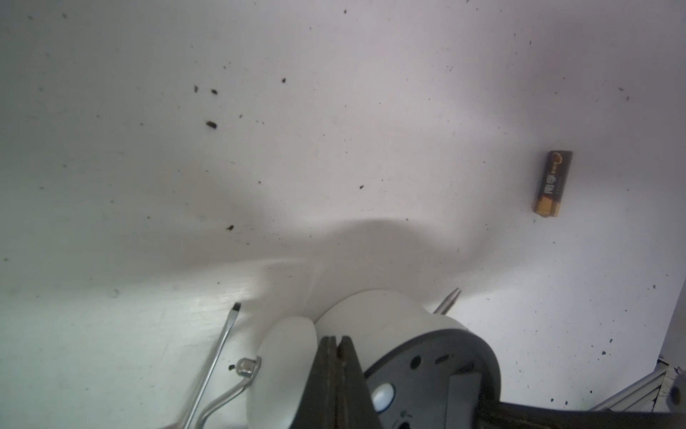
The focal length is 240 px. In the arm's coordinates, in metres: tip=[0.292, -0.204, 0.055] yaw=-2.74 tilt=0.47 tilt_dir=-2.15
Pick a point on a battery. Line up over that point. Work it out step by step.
Battery: at (553, 183)
Spot straight below the gripper: (307, 289)
Error right in the picture ≈ 0.199 m
Error up in the picture ≈ 0.048 m
Picture right, in the arm's axes = (cos(yaw), sin(yaw)) = (cos(-2.74), sin(-2.74)) = (-0.920, -0.391)
Picture up, in the arm's axes = (-sin(yaw), cos(yaw)) = (0.391, -0.920)
Move = error right * picture right + error up * picture up = 0.199 * (-0.920, -0.391) + 0.048 * (0.391, -0.920) = (-0.164, -0.122) m
New position = tip + move = (0.292, -0.204) + (-0.164, -0.122) = (0.128, -0.326) m
Distance to move = sqrt((-0.164)^2 + (-0.122)^2) = 0.204 m
Lined up to begin with (within 0.02 m)? 0.204 >= 0.02, so no
